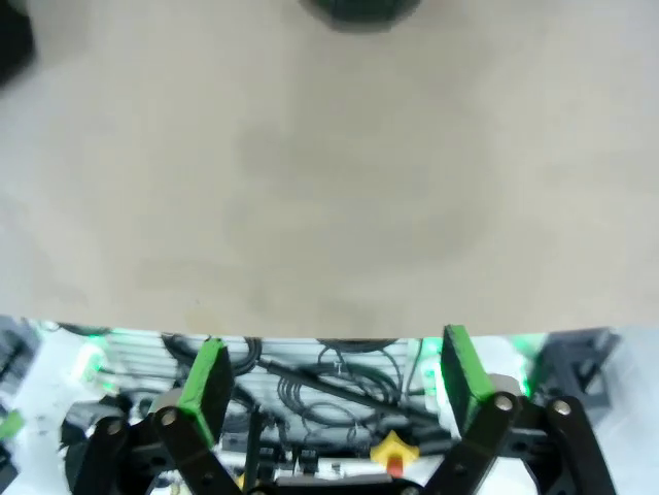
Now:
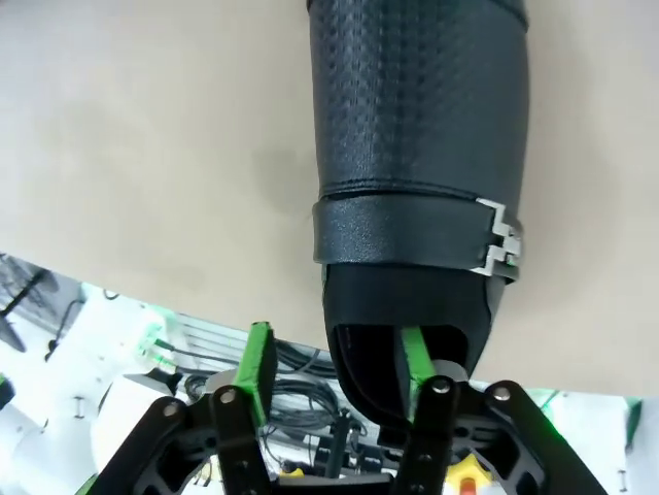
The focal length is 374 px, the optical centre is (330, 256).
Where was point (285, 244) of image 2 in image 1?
[111, 260]
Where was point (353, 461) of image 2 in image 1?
[289, 455]
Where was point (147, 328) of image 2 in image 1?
[90, 359]
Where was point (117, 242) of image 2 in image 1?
[34, 281]
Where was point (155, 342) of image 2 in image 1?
[99, 370]
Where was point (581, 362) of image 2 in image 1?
[352, 311]
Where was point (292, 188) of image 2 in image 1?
[100, 224]
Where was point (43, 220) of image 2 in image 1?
out of view
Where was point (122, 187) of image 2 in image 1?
[26, 243]
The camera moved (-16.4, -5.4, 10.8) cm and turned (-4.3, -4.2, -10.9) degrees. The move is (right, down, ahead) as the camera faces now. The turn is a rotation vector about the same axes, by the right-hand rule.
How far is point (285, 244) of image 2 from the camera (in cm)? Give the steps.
Match in image 1: (111, 260)
Lens distortion: too large to triangulate
Estimated depth ≈ 24.3 cm
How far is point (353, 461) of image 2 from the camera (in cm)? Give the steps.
Match in image 1: (289, 455)
Lens distortion: too large to triangulate
Estimated depth ≈ 72.2 cm
